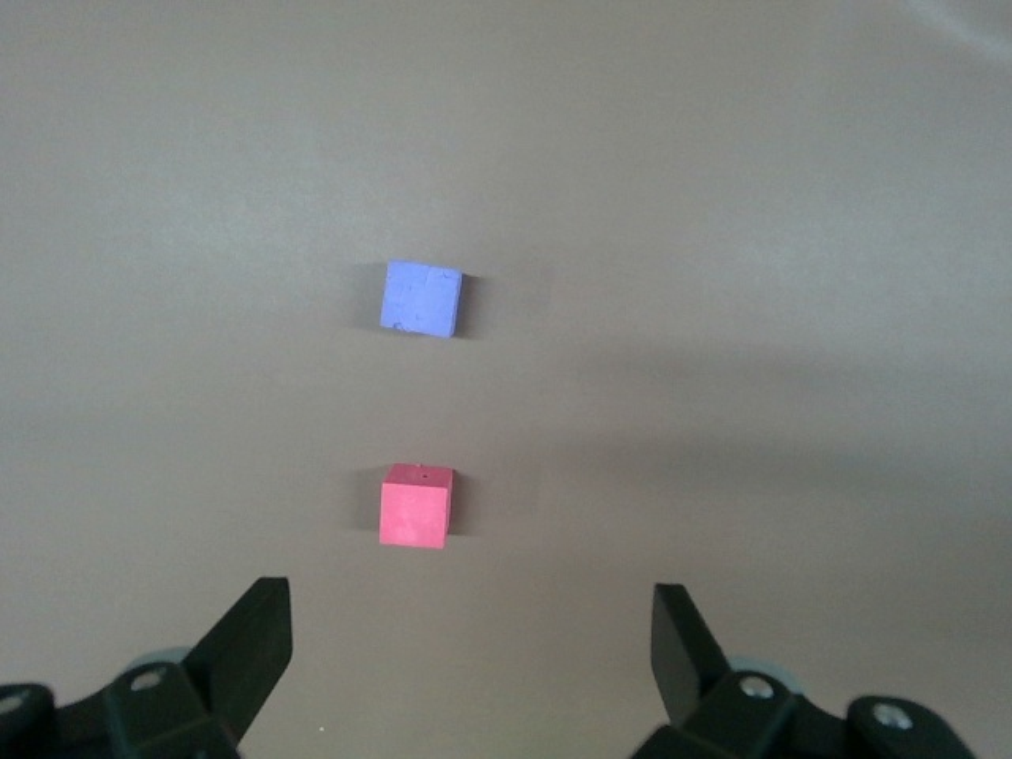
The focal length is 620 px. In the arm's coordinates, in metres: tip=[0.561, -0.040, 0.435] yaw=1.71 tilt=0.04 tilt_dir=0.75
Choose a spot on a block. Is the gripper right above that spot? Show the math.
Block: pixel (422, 293)
Going straight down, the gripper lands at: (491, 397)
Error right in the image ≈ -0.056 m
Error up in the image ≈ 0.100 m
Image right, in the arm's axes = (cos(yaw), sin(yaw)) = (cos(1.71), sin(1.71)) = (-0.139, 0.990)
Image up, in the arm's axes = (-sin(yaw), cos(yaw)) = (-0.990, -0.139)
Move = error right * image right + error up * image up = -0.056 * (-0.139, 0.990) + 0.100 * (-0.990, -0.139) = (-0.091, -0.069) m
Target = tip + move = (0.561, -0.040) + (-0.091, -0.069) = (0.470, -0.109) m
Length of the move = sqrt((-0.091)^2 + (-0.069)^2) = 0.114 m
Lined up (within 0.02 m)? 0.114 >= 0.02, so no
